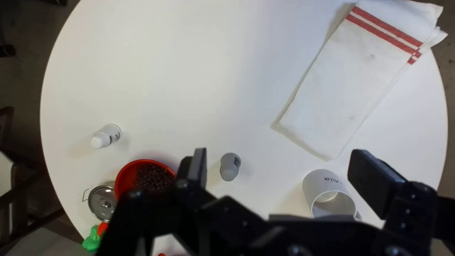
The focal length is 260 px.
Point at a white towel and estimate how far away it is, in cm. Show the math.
Pixel: (387, 31)
Edge pixels: (327, 40), (386, 93)
Size in the image = sqrt((386 - 327)**2 + (93 - 40)**2) = 79 px
Physical size ~ 15.3 cm
Depth = focal length * physical size / size in the image = 260 * 15.3 / 79 = 50.4 cm
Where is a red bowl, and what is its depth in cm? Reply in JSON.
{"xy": [125, 179], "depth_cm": 59.7}
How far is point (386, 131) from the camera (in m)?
0.528
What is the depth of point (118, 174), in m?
0.581
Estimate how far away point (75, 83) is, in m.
0.605
